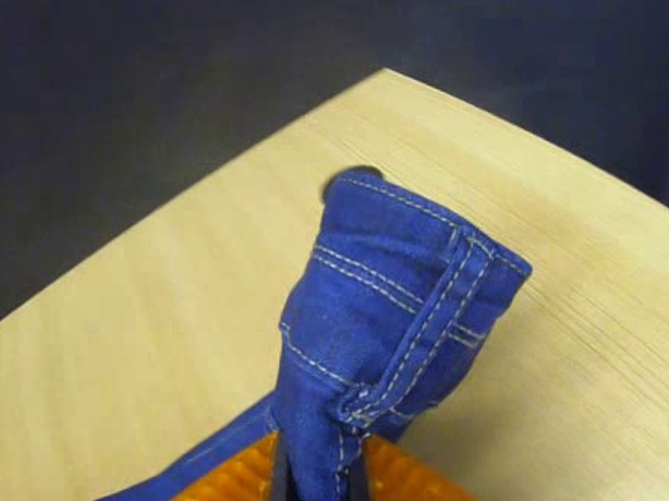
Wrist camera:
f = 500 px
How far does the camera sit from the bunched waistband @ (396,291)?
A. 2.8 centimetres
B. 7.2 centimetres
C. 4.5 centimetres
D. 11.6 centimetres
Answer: D
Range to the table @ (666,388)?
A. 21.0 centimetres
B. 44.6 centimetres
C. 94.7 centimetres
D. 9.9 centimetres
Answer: A
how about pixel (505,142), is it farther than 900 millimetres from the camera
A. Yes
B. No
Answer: B
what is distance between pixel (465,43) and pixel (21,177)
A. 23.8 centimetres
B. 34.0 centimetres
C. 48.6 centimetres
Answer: C
